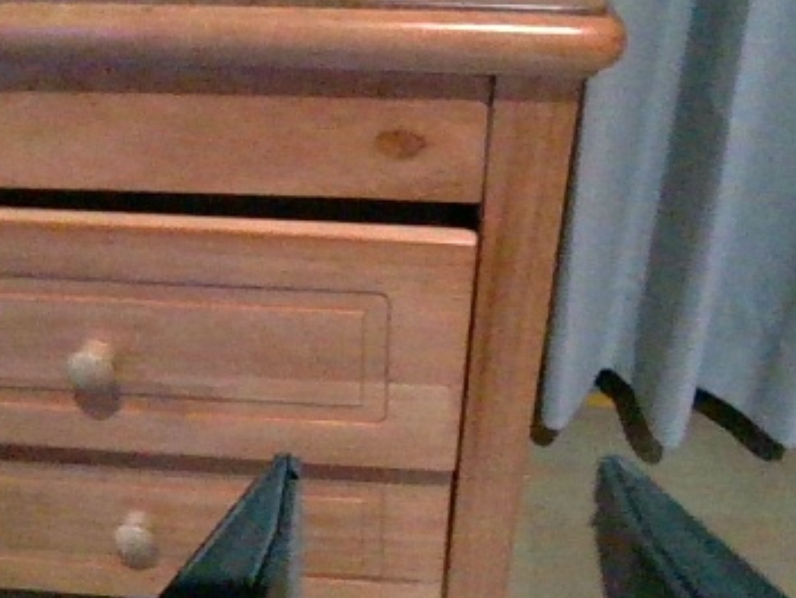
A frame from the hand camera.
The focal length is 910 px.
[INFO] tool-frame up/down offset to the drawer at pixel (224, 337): 19 cm down
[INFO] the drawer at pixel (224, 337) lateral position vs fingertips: 8 cm to the left
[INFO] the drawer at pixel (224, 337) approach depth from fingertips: 32 cm
